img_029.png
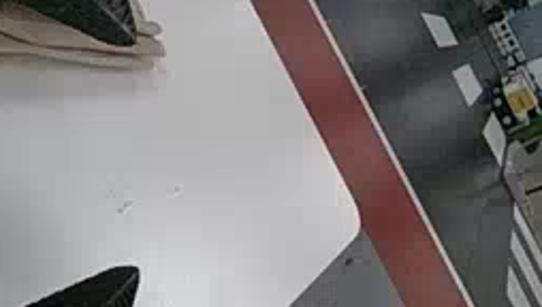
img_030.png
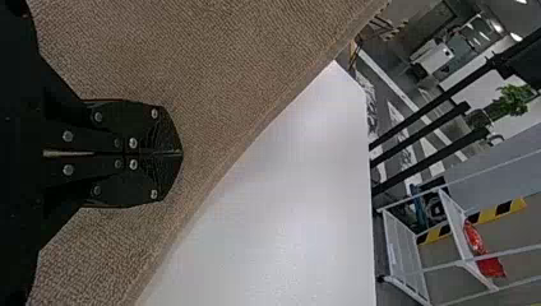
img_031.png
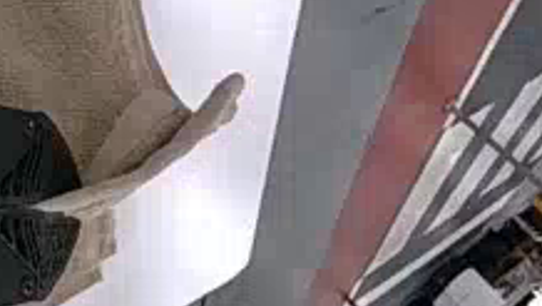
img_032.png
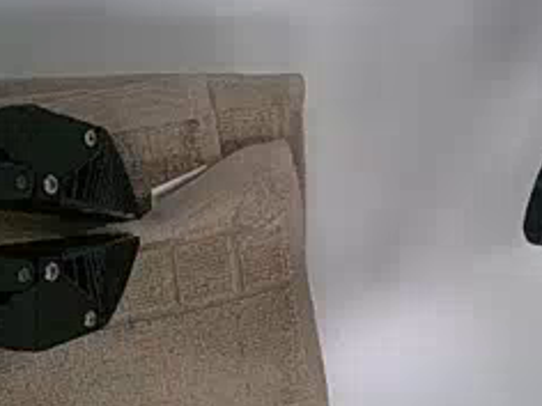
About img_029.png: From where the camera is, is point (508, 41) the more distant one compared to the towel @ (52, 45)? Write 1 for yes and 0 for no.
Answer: 1
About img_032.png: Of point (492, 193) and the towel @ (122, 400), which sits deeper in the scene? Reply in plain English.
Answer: Of the two, point (492, 193) and the towel @ (122, 400), the farther is point (492, 193).
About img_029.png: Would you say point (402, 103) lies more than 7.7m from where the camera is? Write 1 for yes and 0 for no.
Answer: 0
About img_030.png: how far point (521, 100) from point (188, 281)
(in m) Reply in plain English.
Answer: distance from point (521, 100) to point (188, 281) is roughly 9.56m
